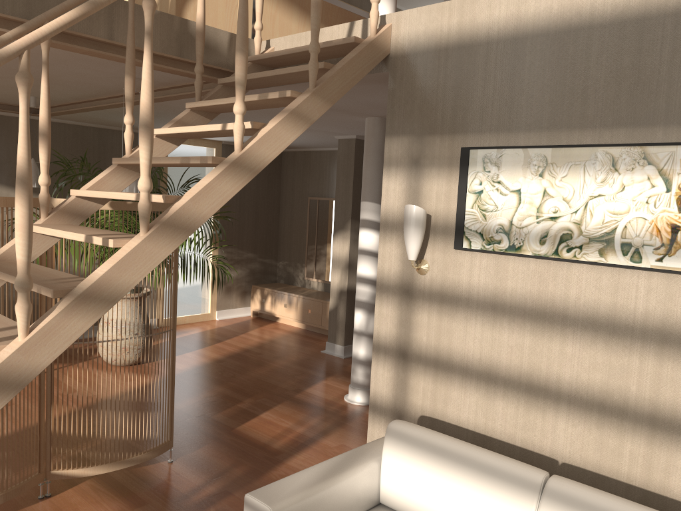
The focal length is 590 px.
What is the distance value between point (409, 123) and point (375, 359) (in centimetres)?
128

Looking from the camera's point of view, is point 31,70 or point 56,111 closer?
point 31,70

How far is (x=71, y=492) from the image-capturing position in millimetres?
3317

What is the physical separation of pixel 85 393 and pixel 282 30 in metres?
3.54

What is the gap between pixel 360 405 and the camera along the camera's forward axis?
4972mm

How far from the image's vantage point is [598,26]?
7.85 ft

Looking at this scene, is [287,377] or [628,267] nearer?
[628,267]

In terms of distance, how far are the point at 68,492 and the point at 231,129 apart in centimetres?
225

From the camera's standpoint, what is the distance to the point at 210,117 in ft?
11.2

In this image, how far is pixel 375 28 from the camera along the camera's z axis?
3022mm

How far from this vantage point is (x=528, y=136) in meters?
2.61

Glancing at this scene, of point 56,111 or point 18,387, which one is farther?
point 56,111

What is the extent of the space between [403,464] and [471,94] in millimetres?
1713

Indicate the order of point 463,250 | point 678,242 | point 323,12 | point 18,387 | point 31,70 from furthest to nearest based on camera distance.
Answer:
point 323,12 > point 31,70 > point 463,250 > point 678,242 > point 18,387

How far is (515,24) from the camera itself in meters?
2.63

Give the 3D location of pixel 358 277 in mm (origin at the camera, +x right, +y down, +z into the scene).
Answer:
(154, 188, 4974)

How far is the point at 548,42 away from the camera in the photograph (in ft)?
8.30

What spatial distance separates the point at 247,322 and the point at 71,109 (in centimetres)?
361

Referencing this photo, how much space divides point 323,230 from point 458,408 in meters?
5.37

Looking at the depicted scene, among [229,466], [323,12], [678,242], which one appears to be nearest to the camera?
[678,242]

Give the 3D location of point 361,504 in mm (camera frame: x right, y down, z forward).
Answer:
(89, 1059, 2514)

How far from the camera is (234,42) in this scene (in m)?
3.65

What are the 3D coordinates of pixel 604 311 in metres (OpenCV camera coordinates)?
(1.08, 0.23, 2.41)
